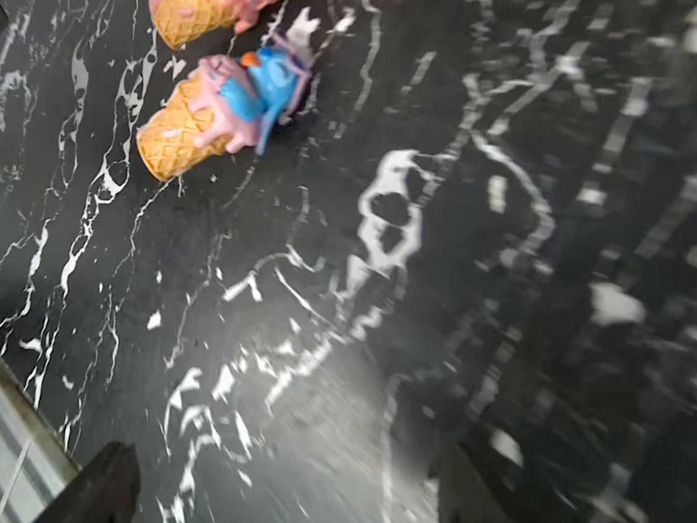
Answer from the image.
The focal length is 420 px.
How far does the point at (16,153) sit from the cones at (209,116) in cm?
~19.5 cm
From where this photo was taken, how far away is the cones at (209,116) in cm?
~14.6 cm
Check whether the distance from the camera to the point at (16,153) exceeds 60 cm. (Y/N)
N
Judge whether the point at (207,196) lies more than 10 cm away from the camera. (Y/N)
Y
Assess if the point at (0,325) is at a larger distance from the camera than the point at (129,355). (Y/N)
Y
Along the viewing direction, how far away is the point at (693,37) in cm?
~13.1 cm
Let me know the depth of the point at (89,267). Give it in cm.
~21.1 cm
